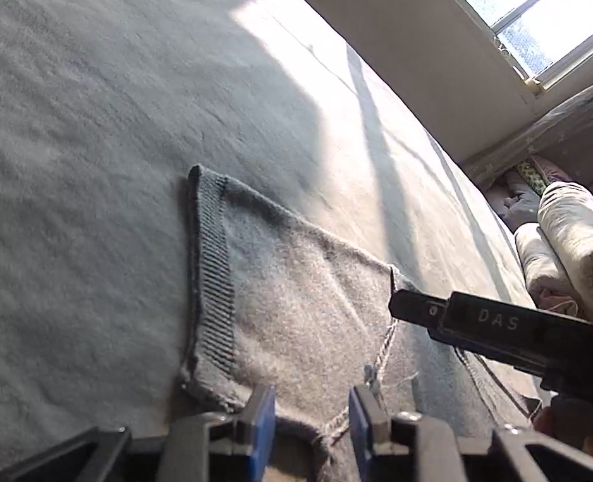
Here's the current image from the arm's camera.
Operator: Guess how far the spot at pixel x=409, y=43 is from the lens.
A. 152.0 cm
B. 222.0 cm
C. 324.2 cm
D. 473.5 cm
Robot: B
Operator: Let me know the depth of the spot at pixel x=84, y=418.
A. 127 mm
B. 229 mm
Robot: A
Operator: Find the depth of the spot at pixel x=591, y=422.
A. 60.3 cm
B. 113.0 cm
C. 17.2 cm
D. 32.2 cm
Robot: C
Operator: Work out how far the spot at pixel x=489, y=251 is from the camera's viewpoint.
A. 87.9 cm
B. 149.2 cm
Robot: A
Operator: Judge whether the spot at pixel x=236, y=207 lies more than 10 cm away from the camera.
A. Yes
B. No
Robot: A
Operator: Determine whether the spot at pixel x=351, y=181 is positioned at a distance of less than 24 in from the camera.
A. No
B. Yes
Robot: B
